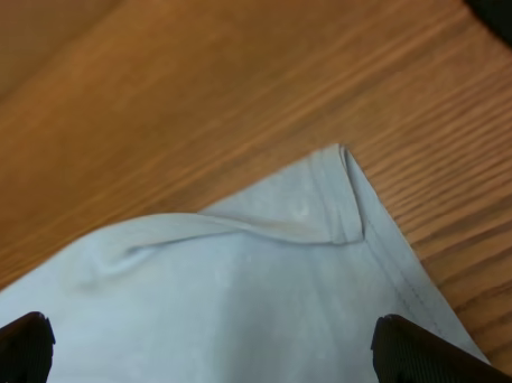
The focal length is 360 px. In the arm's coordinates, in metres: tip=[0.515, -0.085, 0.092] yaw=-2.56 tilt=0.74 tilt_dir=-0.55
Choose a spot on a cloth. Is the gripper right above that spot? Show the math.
Cloth: at (216, 306)
Going straight down, the gripper lands at: (283, 309)
Offset right in the image ≈ -0.036 m
Offset up in the image ≈ 0.001 m
Image right, in the arm's axes = (cos(yaw), sin(yaw)) = (cos(-2.56), sin(-2.56)) = (-0.836, -0.549)
Image up, in the arm's axes = (-sin(yaw), cos(yaw)) = (0.549, -0.836)
Move = offset right × image right + offset up × image up = -0.036 × (-0.836, -0.549) + 0.001 × (0.549, -0.836) = (0.031, 0.019) m
Goal = tip + move = (0.515, -0.085) + (0.031, 0.019) = (0.546, -0.066) m
Distance to move = √(0.031² + 0.019²) = 0.036 m
Lined up (within 0.02 m)? 0.036 ≥ 0.02, so no
